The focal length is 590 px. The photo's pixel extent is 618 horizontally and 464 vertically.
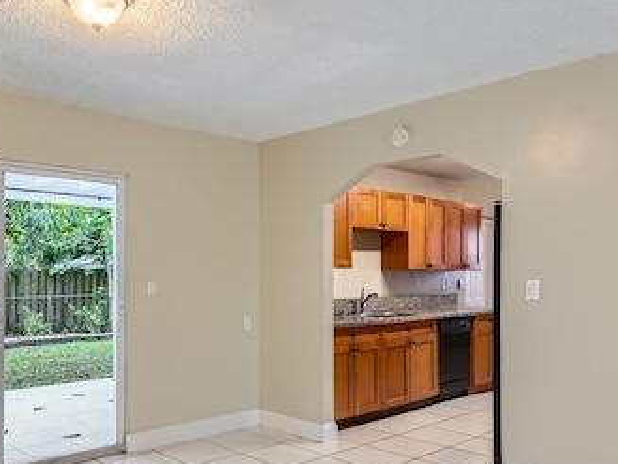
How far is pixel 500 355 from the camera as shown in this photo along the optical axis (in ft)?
13.0

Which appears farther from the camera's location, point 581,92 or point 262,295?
point 262,295

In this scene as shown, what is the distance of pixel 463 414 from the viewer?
6.02 meters

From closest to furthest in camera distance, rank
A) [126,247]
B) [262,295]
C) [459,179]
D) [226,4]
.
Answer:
1. [226,4]
2. [126,247]
3. [262,295]
4. [459,179]

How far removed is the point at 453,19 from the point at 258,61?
1055mm

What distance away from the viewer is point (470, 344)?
6919 mm

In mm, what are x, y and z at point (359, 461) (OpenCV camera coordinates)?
(355, 1693, 4350)

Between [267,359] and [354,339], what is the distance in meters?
0.80

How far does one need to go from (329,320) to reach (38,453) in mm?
2532

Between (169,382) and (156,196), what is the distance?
1.52 meters

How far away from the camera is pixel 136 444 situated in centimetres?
433

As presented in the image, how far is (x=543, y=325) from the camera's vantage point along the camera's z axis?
3.80 meters

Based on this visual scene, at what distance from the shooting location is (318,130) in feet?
16.7

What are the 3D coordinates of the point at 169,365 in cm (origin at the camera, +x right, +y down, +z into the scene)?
(-114, 109, 465)

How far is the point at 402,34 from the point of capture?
10.6 ft

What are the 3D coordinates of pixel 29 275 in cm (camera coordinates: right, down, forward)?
(-209, 32, 412)

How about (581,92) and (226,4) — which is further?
(581,92)

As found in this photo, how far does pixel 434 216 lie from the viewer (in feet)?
23.6

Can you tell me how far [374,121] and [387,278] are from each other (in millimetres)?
2874

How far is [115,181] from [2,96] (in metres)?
1.01

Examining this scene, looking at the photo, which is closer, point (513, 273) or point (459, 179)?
point (513, 273)

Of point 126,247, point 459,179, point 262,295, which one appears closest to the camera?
point 126,247

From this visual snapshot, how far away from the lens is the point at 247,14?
285cm
